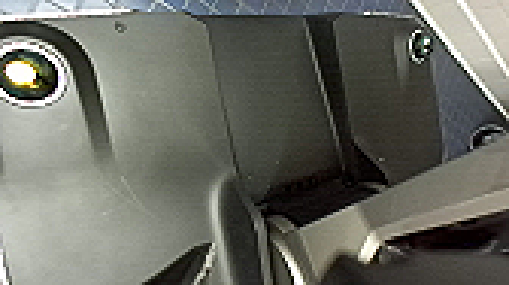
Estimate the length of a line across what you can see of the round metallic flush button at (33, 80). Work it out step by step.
Actual size ≈ 5.1 cm
Edges: (33, 43), (33, 104)
Apparent size = 104 - 43 = 61 px
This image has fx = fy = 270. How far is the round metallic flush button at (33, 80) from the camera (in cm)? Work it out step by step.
Depth = focal length × actual size / apparent size = 270 × 5.1 / 61 = 22.6 cm
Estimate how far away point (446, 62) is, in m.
1.021
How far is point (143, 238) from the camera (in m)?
0.277
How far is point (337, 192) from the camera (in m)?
0.371
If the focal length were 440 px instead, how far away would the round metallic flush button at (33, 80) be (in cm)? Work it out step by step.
Depth = focal length × actual size / apparent size = 440 × 5.1 / 61 = 36.8 cm
